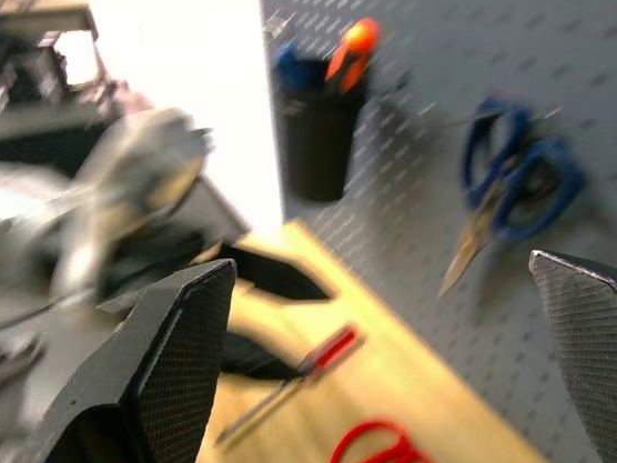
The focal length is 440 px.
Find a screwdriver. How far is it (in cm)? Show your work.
Pixel: (358, 42)
Edge pixels: (336, 48), (367, 64)
Size in the image = sqrt((367 - 336)^2 + (64 - 48)^2) = 35 px
Actual size ≈ 2.6 cm
Distance from the camera = focal length * actual size / size in the image = 440 * 2.6 / 35 = 32.7 cm
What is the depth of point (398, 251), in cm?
48.7
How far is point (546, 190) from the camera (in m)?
0.272
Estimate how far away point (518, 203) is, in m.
0.283
